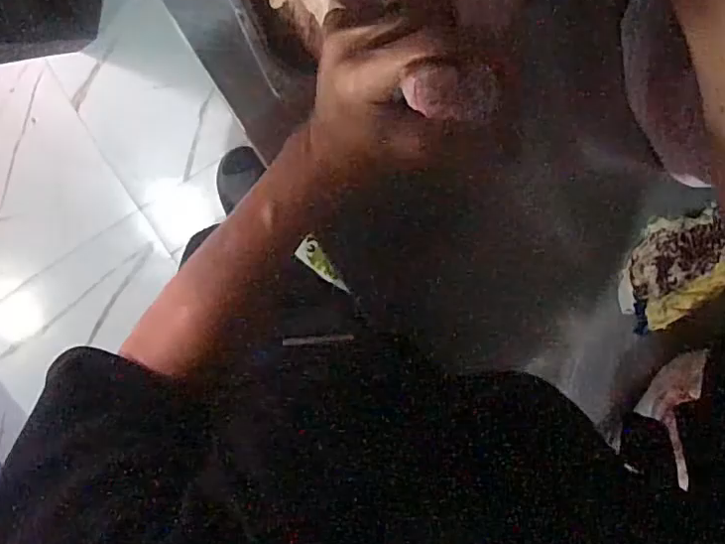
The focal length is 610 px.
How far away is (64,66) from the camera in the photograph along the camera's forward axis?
3.624 feet

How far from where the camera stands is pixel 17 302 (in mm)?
1302

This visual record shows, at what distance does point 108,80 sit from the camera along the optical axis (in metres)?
1.14

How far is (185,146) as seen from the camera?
1224 millimetres

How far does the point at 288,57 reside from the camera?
1.280 ft

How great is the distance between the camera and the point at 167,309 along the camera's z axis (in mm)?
360
